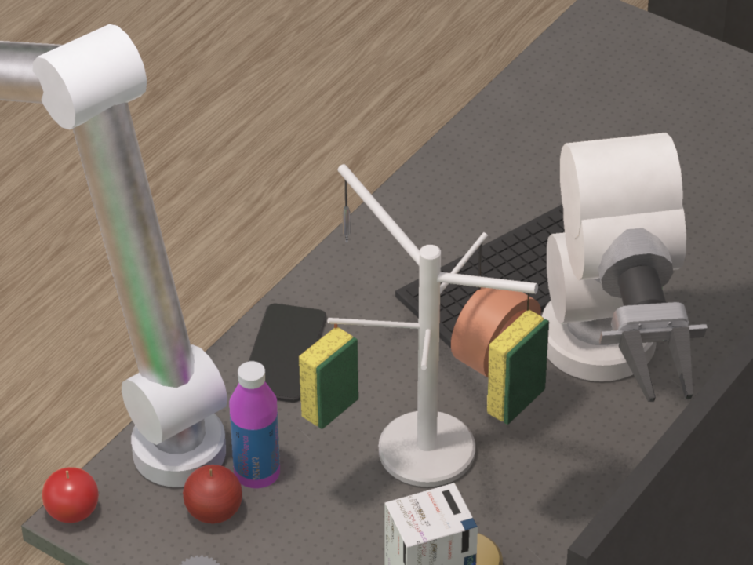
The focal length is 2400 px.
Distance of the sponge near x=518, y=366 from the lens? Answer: 8.4 ft.
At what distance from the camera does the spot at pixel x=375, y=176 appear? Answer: 13.7 ft.
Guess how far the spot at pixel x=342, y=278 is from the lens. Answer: 9.9 ft.
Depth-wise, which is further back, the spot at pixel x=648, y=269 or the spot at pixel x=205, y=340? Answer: The spot at pixel x=205, y=340.
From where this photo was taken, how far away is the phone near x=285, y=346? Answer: 9.6 ft.
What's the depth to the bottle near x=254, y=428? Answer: 8.8 ft.
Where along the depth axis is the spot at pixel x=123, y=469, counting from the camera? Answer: 9.1 ft.
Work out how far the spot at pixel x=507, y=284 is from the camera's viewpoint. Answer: 8.4 ft.
